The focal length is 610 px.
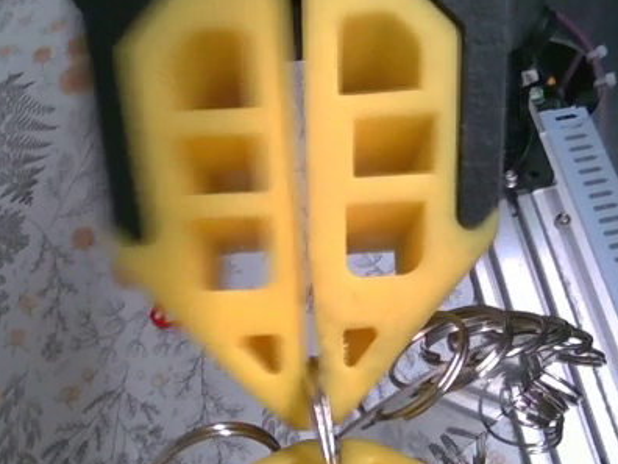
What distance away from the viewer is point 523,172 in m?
0.473

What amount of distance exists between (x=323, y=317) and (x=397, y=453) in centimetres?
2.1

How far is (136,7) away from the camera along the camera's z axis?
0.076m

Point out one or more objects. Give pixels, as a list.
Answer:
- keyring [322,417]

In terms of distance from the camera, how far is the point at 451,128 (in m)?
0.078

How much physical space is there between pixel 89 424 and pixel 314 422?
40.3 cm

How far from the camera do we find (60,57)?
1.997 ft

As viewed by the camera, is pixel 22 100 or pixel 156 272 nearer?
pixel 156 272

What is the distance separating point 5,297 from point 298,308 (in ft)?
1.577

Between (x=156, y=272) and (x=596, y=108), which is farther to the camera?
(x=596, y=108)

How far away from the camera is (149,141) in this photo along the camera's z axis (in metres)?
0.079

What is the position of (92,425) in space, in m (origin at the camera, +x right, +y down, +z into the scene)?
(-0.156, 0.140, 0.437)

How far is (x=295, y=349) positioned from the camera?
83mm

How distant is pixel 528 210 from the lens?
465 mm

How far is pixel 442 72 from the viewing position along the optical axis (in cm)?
7.7

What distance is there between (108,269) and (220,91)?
0.434m

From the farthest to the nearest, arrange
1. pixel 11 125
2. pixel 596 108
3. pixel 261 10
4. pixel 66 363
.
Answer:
pixel 11 125 → pixel 596 108 → pixel 66 363 → pixel 261 10

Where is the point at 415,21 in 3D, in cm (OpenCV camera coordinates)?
(1.3, -2.6, 7.6)
